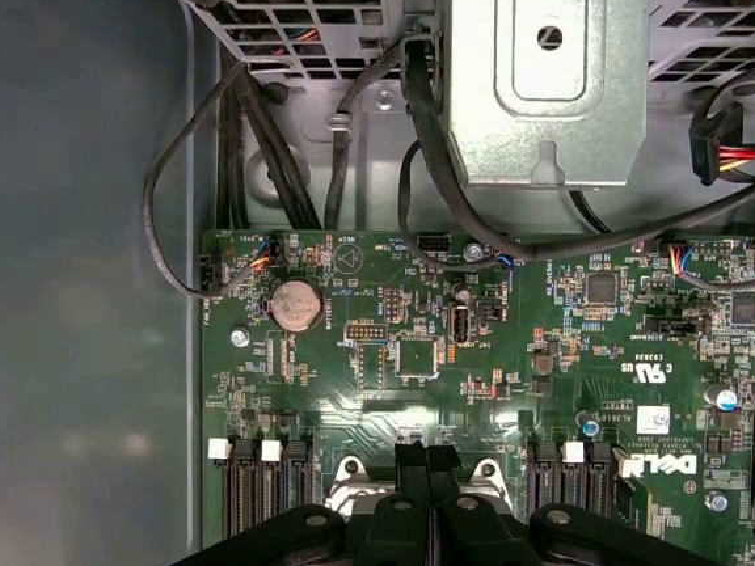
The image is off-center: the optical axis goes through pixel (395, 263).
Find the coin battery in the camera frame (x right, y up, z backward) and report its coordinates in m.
(-0.039, -0.017, -0.206)
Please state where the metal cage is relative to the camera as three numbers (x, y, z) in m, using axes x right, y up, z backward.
(0.035, 0.049, -0.125)
